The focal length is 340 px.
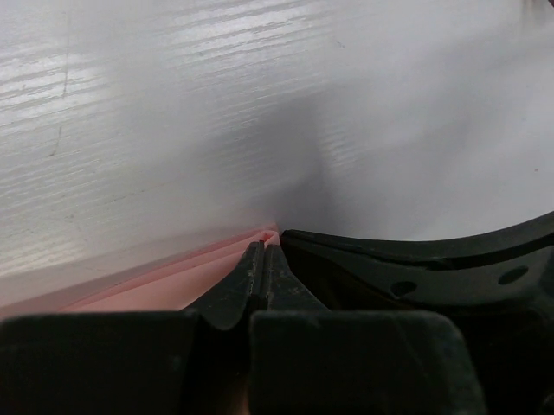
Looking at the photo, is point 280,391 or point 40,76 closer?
point 280,391

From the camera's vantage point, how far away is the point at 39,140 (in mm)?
124

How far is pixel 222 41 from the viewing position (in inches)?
5.25

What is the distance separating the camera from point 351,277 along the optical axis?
0.13 meters

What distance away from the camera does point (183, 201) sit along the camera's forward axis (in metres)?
0.15

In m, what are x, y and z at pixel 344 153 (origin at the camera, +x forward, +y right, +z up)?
(0.172, 0.033, 0.030)

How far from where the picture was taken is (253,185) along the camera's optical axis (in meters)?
0.16

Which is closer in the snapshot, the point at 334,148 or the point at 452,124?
the point at 334,148

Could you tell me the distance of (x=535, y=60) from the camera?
19.5cm

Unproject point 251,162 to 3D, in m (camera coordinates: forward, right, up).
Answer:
(0.156, -0.013, 0.023)

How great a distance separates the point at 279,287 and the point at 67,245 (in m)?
0.10

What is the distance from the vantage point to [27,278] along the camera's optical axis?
139 millimetres

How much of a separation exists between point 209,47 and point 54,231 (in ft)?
0.32

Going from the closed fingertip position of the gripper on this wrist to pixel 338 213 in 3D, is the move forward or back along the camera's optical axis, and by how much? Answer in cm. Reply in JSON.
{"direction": "forward", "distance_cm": 3.5}

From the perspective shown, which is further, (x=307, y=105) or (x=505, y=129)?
(x=505, y=129)

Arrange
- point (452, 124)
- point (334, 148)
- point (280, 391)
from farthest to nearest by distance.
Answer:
1. point (452, 124)
2. point (334, 148)
3. point (280, 391)

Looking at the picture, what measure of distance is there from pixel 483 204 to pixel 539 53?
9.3 centimetres

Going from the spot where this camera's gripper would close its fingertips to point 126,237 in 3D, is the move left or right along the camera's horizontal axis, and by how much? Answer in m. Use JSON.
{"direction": "left", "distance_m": 0.061}

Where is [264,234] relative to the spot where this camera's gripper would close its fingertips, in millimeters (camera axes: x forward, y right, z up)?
(21, -2, 5)

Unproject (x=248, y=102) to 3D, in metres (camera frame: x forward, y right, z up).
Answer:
(0.146, -0.014, 0.047)

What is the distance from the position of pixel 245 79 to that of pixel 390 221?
0.383 feet

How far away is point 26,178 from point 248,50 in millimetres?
99

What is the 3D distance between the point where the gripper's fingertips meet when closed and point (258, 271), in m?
0.04

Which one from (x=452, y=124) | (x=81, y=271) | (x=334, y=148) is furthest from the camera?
(x=452, y=124)

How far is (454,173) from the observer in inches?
8.06

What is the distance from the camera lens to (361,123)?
16.9cm
